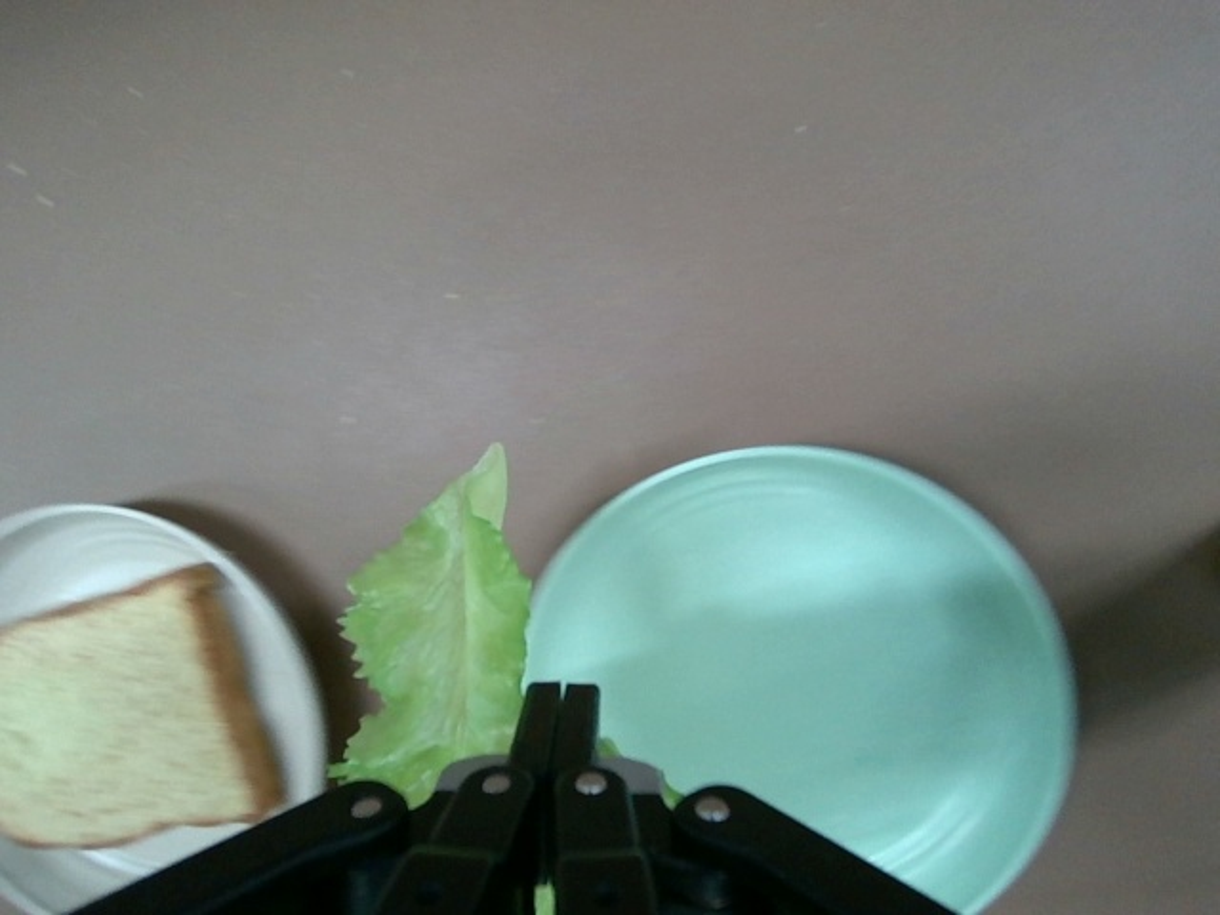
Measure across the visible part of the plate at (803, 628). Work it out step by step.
Actual span ≈ 18.7 cm
Edges: (574, 534), (1071, 752)
Span in the image = √((1071 - 574)² + (752 - 534)²) = 543 px
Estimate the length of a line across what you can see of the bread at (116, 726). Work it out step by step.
Actual span ≈ 10.7 cm
Edges: (78, 602), (149, 832)
Span in the image = √((149 - 78)² + (832 - 602)²) = 241 px
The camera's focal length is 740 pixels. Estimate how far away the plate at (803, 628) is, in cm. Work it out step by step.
Depth = focal length · actual span / span in the image = 740 · 18.7 / 543 = 25.5 cm
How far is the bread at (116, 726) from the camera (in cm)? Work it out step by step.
Depth = focal length · actual span / span in the image = 740 · 10.7 / 241 = 32.9 cm
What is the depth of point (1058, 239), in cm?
25.9
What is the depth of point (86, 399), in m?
0.33
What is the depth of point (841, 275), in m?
0.27
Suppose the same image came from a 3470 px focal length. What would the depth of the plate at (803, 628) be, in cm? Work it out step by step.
Depth = focal length · actual span / span in the image = 3470 · 18.7 / 543 = 119.5 cm
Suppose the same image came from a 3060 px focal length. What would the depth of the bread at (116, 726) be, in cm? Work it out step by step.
Depth = focal length · actual span / span in the image = 3060 · 10.7 / 241 = 135.9 cm
